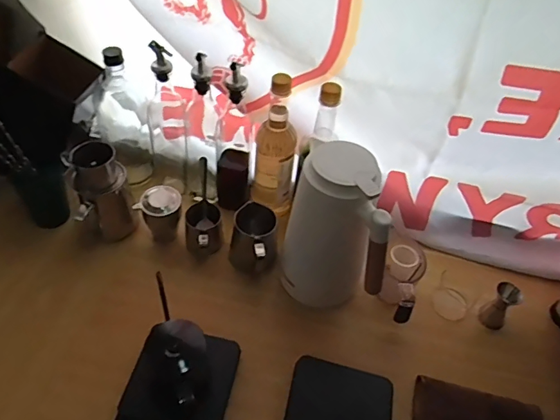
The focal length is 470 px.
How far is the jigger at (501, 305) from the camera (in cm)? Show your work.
Edge pixels: (514, 284), (484, 326)
Physical size ≈ 7.7 cm
Apparent size = sqrt((514 - 484)^2 + (326 - 284)^2) = 52 px
Depth = focal length * physical size / apparent size = 470 * 7.7 / 52 = 69.6 cm
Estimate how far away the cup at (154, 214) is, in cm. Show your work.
Edge pixels: (161, 184), (161, 243)
Physical size ≈ 9.9 cm
Apparent size = 243 - 184 = 59 px
Depth = focal length * physical size / apparent size = 470 * 9.9 / 59 = 78.9 cm
